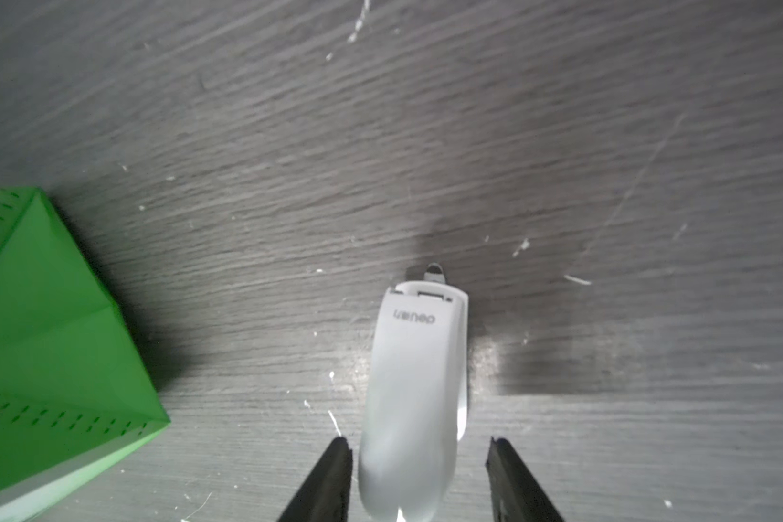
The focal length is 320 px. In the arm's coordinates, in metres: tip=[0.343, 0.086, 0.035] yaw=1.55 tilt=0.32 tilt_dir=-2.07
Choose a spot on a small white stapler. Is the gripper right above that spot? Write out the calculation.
Small white stapler: pixel (425, 314)
Going straight down, the gripper lands at: (431, 453)
Offset right in the picture: about -0.002 m
Offset up in the picture: about 0.042 m
Picture right, in the arm's axes = (cos(yaw), sin(yaw)) = (cos(1.55), sin(1.55)) = (0.021, 1.000)
Picture up, in the arm's axes = (-sin(yaw), cos(yaw)) = (-1.000, 0.021)
Move = offset right * picture right + offset up * picture up = -0.002 * (0.021, 1.000) + 0.042 * (-1.000, 0.021) = (-0.042, -0.001) m
Target = tip + move = (0.343, 0.086) + (-0.042, -0.001) = (0.301, 0.085) m
Distance to move = sqrt((-0.042)^2 + (-0.001)^2) = 0.042 m
Lined up (within 0.02 m)? 0.042 >= 0.02, so no
